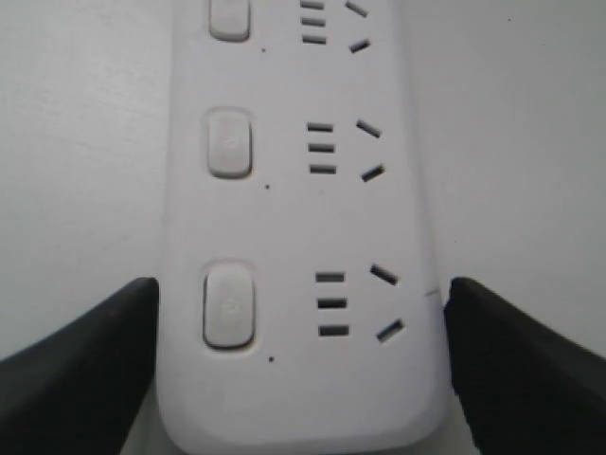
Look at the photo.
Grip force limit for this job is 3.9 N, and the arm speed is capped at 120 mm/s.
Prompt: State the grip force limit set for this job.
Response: The grip force limit is 3.9 N.

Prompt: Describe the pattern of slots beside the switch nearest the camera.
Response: Three short horizontal slots are stacked one above another, with two slanted slots to their right.

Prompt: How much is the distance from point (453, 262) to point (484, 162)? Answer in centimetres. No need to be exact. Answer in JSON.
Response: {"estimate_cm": 4}

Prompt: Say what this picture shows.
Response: A white power strip with switches and outlets lies on a pale surface, with dark gripper fingers on either side of its near end.

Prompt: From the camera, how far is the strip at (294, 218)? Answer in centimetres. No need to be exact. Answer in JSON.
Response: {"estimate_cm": 12}

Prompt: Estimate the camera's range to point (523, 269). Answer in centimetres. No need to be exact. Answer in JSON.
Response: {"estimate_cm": 16}

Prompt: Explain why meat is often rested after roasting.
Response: Resting helps the meat hold on to its juices when it is cut.

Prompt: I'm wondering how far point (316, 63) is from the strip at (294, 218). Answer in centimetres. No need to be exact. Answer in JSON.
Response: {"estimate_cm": 5}

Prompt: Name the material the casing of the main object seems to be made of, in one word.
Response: Plastic

